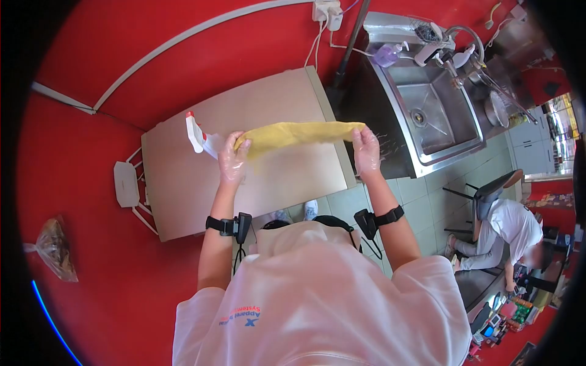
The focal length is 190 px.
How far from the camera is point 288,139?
1.392 feet

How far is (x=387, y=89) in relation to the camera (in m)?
0.611

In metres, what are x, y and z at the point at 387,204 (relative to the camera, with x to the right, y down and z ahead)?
(0.180, 0.049, 0.366)

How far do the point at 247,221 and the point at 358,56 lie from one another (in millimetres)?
819

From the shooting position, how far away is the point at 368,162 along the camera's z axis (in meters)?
0.365

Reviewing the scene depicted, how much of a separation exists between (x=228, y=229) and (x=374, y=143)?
34.9 centimetres

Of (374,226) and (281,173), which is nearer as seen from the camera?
(374,226)

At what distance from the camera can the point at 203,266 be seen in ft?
1.017

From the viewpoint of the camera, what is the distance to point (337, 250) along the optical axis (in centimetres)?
32.1

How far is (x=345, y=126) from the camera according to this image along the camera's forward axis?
14.03 inches

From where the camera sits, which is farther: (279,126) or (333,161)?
(333,161)

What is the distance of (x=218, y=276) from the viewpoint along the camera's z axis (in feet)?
0.991

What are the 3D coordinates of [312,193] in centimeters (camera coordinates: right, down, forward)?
(3.7, 4.3, 63.9)

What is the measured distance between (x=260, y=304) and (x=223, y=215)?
0.209 meters

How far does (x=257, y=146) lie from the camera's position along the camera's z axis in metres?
0.428

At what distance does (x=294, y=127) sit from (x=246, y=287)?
298 mm

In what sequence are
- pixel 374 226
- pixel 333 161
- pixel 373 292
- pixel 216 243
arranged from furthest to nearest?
pixel 333 161
pixel 374 226
pixel 216 243
pixel 373 292

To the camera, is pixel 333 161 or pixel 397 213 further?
pixel 333 161

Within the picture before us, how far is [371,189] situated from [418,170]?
368 mm

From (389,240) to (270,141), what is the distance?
341 mm

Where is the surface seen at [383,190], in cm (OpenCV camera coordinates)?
(17.3, 2.0, 37.0)

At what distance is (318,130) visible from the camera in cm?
37.2

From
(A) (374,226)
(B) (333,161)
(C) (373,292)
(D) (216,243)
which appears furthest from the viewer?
(B) (333,161)
